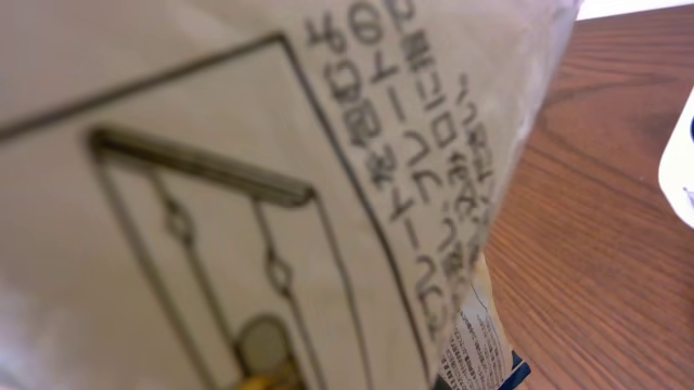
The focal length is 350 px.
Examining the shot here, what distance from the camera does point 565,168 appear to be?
0.296 meters

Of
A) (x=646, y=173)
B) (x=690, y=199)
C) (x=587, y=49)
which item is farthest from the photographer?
(x=587, y=49)

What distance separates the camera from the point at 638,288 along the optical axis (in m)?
0.214

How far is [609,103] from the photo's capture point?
0.951 feet

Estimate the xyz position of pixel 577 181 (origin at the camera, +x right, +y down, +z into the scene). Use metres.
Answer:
(0.188, -0.010, 0.281)

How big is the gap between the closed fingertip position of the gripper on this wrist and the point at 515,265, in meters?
0.245

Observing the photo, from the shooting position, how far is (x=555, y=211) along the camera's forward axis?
0.285m

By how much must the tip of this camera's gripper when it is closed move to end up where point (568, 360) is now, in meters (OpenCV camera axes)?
(0.147, 0.074, 0.132)

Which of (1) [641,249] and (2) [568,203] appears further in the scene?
(2) [568,203]

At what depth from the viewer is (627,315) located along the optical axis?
0.696ft

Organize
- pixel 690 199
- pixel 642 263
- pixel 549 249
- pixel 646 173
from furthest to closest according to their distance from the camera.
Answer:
1. pixel 549 249
2. pixel 646 173
3. pixel 642 263
4. pixel 690 199

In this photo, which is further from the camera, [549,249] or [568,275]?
[549,249]

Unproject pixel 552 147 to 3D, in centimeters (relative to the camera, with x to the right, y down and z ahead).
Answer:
(18.9, -4.1, 31.7)

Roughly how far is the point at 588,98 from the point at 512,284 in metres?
0.179

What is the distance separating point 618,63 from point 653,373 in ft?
0.811

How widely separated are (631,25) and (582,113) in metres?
0.089

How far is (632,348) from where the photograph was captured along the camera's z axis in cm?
20.3

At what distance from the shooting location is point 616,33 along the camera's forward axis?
1.043 feet

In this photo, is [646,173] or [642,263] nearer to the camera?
[642,263]

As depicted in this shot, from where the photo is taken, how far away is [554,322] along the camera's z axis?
0.245 metres

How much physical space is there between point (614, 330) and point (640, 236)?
6.3cm

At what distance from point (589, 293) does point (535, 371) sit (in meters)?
0.065

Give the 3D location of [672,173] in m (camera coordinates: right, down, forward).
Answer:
(0.166, -0.010, 0.176)

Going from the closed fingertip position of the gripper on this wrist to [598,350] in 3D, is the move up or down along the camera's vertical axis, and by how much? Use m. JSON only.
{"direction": "down", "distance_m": 0.063}

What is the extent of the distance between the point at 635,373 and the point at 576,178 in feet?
0.476

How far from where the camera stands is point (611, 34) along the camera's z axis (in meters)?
0.322
